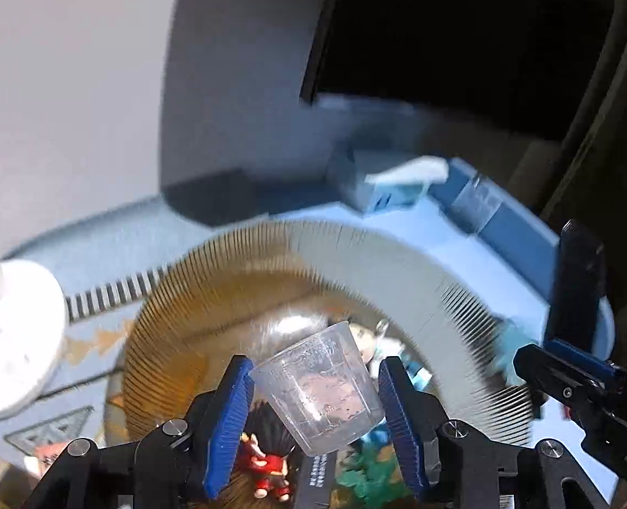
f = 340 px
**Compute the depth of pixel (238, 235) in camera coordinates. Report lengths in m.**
Around 0.247 metres.

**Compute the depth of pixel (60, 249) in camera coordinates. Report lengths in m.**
Around 0.270 metres.

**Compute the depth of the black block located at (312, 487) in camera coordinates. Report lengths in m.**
Around 0.166 metres.

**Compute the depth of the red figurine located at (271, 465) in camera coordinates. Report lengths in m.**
Around 0.173 metres.

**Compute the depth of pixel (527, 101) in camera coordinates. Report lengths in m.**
Around 0.459 metres.

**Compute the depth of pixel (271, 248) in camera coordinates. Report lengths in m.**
Around 0.270 metres.

